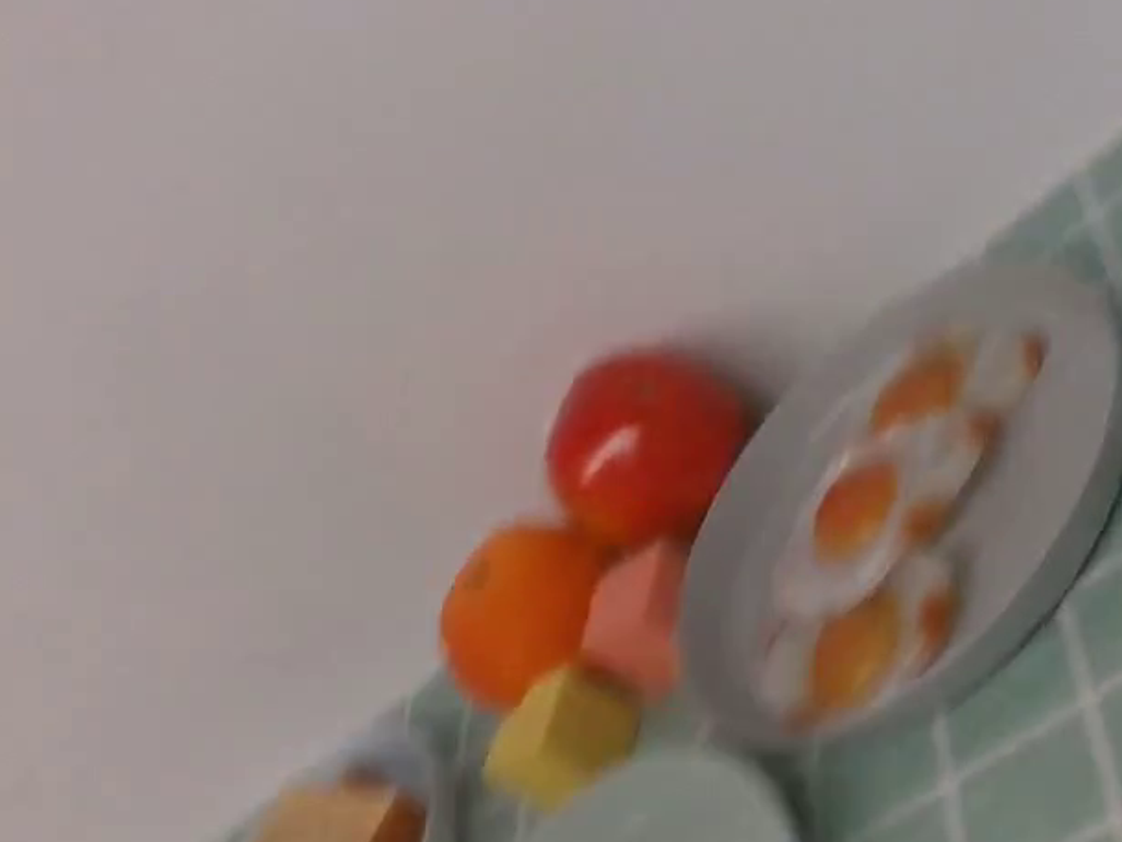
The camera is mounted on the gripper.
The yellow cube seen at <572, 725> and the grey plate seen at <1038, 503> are 192 millimeters apart.
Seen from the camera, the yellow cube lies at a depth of 590 millimeters.
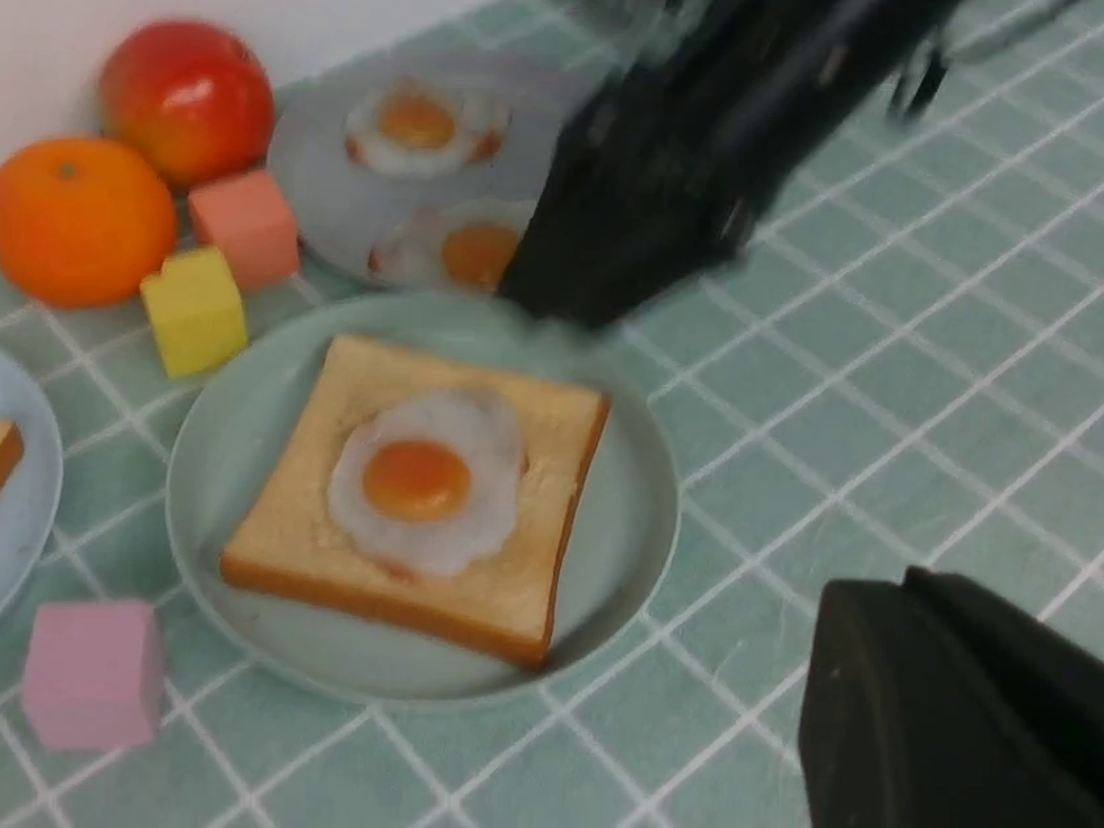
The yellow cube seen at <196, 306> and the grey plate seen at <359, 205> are 124 millimeters apart.
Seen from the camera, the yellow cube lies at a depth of 470 millimeters.
